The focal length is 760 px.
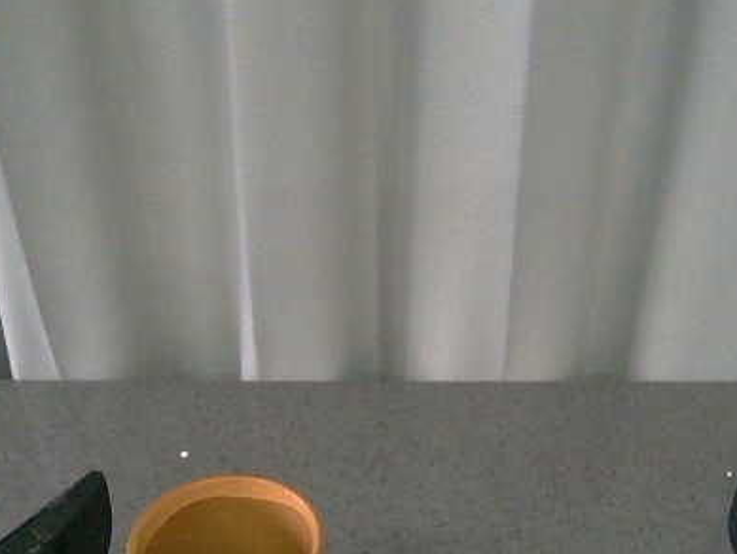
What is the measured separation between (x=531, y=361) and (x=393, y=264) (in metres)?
0.142

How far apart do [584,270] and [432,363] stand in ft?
0.471

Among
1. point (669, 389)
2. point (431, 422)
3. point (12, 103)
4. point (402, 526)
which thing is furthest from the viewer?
point (669, 389)

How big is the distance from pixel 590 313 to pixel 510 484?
17.9 centimetres

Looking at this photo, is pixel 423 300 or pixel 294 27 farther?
pixel 423 300

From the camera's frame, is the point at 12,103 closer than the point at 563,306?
Yes

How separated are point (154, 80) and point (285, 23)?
4.46 inches

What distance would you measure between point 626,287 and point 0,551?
601 millimetres

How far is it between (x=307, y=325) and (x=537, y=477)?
0.708 ft

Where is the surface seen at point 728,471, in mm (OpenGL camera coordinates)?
(257, -139, -536)

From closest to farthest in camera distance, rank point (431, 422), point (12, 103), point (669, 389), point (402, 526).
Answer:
point (402, 526) → point (12, 103) → point (431, 422) → point (669, 389)

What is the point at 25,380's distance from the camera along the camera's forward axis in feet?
2.067

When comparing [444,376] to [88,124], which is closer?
[88,124]

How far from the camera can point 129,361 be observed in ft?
2.116

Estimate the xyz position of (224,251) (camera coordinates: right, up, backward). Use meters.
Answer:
(-0.118, 0.020, -0.617)

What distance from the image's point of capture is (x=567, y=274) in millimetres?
598

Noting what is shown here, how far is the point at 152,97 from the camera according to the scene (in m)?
0.556

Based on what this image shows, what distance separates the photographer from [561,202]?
0.567 meters

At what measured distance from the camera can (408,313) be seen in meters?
0.625

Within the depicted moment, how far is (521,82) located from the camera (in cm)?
51.4

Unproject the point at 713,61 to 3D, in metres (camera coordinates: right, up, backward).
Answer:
(0.235, 0.146, -0.529)

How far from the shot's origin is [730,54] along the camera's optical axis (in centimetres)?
52.5

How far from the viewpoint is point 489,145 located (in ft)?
1.767
